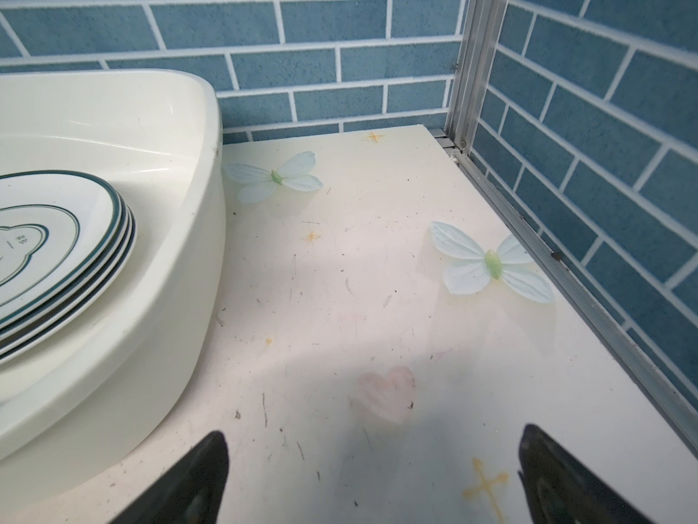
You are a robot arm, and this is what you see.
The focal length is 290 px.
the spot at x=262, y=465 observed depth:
6.1 inches
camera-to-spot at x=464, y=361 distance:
7.6 inches
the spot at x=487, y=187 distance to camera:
13.9 inches
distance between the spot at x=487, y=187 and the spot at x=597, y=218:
4.6 inches
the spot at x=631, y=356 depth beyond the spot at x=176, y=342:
3.1 inches
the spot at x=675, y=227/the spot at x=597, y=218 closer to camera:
the spot at x=675, y=227
